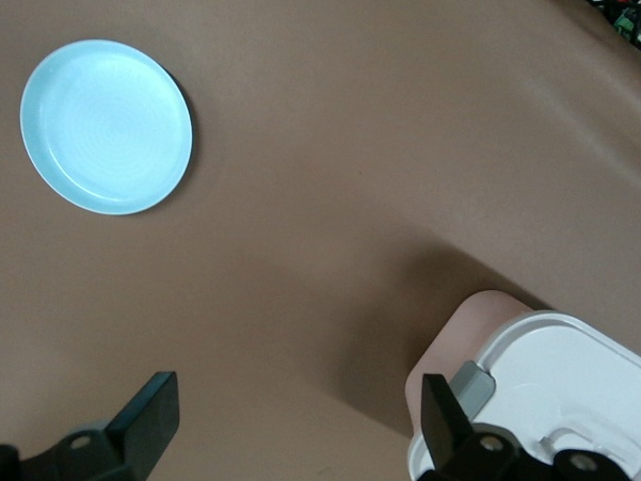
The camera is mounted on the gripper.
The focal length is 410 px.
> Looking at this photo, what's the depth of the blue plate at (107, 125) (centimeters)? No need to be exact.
The camera is 47 cm from the blue plate at (107, 125).
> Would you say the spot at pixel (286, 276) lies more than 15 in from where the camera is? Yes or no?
Yes
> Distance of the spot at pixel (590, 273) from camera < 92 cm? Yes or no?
Yes
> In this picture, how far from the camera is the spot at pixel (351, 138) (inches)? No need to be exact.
It's 19 in away.
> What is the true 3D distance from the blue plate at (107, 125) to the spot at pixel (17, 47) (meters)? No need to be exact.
I get 0.12 m.
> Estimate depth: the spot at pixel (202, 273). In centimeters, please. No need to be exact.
Its depth is about 51 cm.
